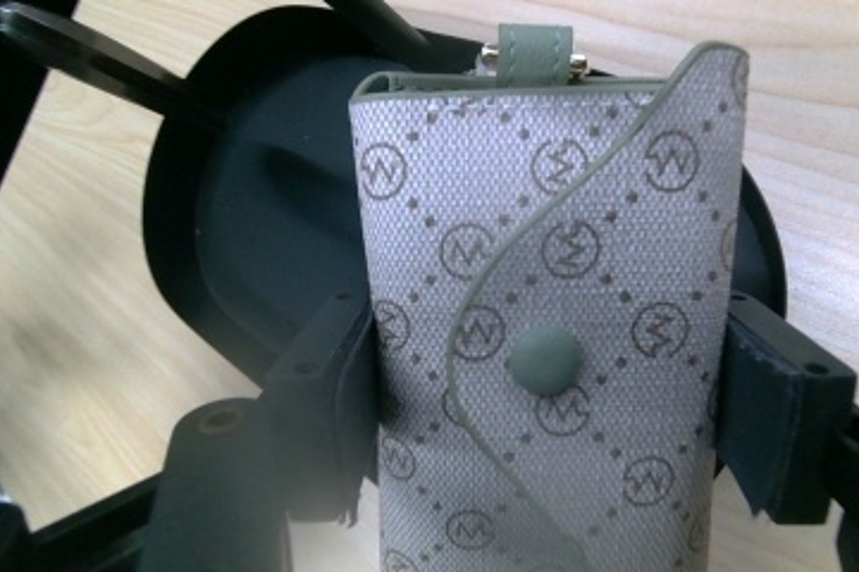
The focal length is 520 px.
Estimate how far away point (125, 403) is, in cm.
28.9
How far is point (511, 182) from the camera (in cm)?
7.3
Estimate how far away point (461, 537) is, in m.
0.084
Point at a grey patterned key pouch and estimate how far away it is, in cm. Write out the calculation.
Pixel: (549, 184)
Edge pixels: (373, 299), (726, 299)
Size in pixels = 726 - 373 = 353 px
Real size ~ 5.4 cm
Depth = focal length * real size / size in pixels = 520 * 5.4 / 353 = 8.0 cm
